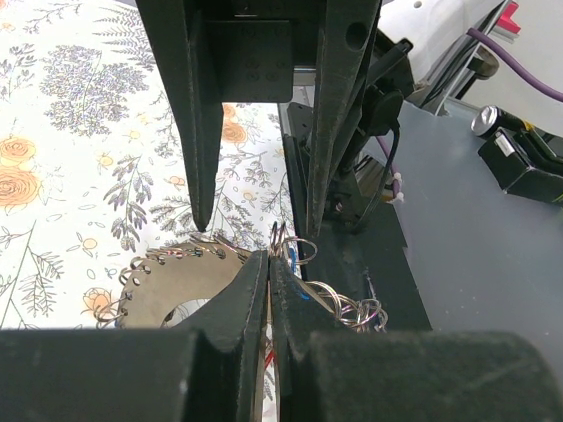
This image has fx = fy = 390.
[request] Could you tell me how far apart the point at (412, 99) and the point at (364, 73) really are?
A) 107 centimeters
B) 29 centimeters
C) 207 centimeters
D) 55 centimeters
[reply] D)
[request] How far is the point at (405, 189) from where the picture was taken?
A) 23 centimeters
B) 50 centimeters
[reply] B)
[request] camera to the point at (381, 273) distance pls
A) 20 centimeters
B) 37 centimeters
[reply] B)
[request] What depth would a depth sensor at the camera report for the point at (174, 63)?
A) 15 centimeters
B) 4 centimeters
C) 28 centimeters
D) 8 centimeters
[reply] A)
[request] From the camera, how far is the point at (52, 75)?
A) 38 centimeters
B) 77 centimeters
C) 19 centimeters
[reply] A)
